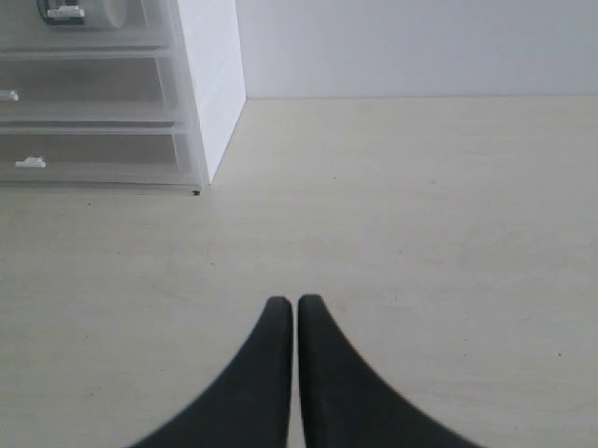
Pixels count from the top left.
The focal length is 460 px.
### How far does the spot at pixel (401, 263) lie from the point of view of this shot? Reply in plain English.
The spot at pixel (401, 263) appears at a camera distance of 39.1 centimeters.

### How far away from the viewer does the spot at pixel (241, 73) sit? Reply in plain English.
The distance between the camera and the spot at pixel (241, 73) comes out to 65.0 centimeters.

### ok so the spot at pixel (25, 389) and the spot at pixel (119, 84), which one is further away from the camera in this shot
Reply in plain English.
Of the spot at pixel (25, 389) and the spot at pixel (119, 84), the one farther from the camera is the spot at pixel (119, 84).

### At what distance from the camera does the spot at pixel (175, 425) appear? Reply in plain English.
In this image, the depth of the spot at pixel (175, 425) is roughly 6.4 centimeters.

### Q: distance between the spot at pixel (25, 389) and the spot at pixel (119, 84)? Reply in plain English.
The spot at pixel (119, 84) lies at a distance from the spot at pixel (25, 389) of about 27.1 centimeters.

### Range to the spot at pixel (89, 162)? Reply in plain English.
Measured from the camera, the spot at pixel (89, 162) is 48.7 centimeters away.

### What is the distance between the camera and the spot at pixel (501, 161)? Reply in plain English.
The camera is separated from the spot at pixel (501, 161) by 51.8 centimeters.

